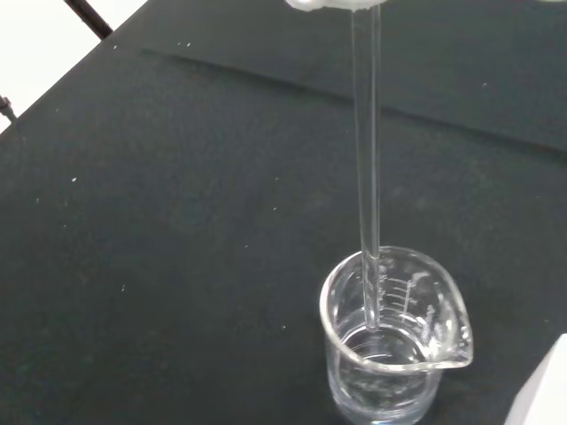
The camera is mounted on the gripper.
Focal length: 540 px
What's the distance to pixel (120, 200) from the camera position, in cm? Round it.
45 centimeters

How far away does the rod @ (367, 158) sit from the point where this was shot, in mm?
463 millimeters

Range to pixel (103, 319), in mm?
387 millimeters

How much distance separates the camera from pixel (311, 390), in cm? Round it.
34 centimeters

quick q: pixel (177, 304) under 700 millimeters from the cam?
yes

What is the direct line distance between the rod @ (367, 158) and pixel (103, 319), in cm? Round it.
25 centimeters

